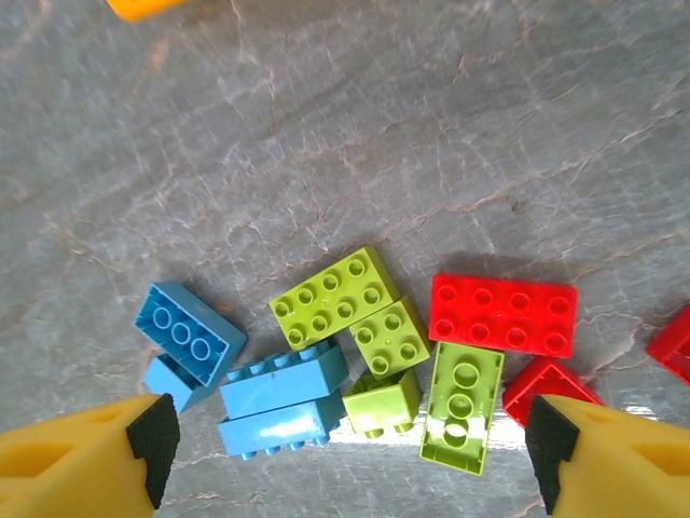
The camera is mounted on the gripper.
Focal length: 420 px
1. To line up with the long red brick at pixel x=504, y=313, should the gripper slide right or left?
right
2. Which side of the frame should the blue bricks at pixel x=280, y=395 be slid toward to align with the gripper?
right
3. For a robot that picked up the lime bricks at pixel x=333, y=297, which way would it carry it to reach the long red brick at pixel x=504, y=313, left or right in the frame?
right
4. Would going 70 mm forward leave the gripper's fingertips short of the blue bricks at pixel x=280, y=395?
yes
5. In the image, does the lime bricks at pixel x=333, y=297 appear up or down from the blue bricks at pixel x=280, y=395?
up
